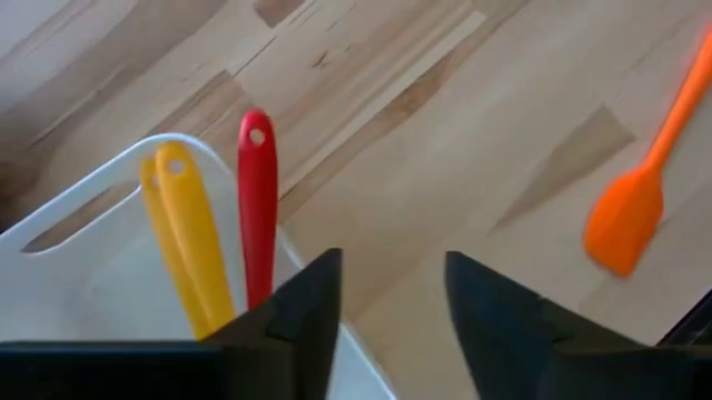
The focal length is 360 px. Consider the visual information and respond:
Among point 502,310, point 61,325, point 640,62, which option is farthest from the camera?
point 640,62

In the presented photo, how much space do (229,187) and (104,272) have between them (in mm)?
93

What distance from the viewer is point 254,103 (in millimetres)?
231

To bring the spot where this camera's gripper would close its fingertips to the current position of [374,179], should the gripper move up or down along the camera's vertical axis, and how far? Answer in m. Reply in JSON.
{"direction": "up", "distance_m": 0.034}

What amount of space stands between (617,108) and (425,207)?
0.146 metres

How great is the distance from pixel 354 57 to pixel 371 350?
0.188 meters

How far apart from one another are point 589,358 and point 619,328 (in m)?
0.237

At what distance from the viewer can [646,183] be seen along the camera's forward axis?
228 mm

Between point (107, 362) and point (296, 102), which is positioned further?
point (296, 102)

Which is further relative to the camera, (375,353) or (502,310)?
(375,353)

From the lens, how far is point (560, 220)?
0.232 m

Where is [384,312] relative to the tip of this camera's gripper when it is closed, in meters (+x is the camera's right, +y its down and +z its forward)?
(0.006, 0.050, 0.116)

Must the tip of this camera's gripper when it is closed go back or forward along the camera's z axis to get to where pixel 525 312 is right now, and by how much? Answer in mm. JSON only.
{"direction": "back", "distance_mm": 44}

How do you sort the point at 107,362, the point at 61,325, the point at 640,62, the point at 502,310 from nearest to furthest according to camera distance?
the point at 107,362, the point at 502,310, the point at 61,325, the point at 640,62

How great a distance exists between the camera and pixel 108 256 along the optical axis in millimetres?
220

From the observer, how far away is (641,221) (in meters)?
0.226

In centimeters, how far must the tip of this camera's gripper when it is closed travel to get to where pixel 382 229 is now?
11.9

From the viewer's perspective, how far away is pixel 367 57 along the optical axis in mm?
235

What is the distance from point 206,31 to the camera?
0.764 ft

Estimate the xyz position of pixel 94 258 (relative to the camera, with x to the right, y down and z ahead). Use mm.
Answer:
(-163, 34, 220)

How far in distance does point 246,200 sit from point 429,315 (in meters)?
0.137

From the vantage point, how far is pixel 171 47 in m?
0.232

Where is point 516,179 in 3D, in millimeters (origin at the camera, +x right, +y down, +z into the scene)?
(103, -15, 233)

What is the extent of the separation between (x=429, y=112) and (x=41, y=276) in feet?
0.855

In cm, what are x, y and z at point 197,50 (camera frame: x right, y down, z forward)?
(-10.5, -9.9, 23.2)

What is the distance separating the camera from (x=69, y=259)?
0.718ft

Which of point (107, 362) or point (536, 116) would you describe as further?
point (536, 116)
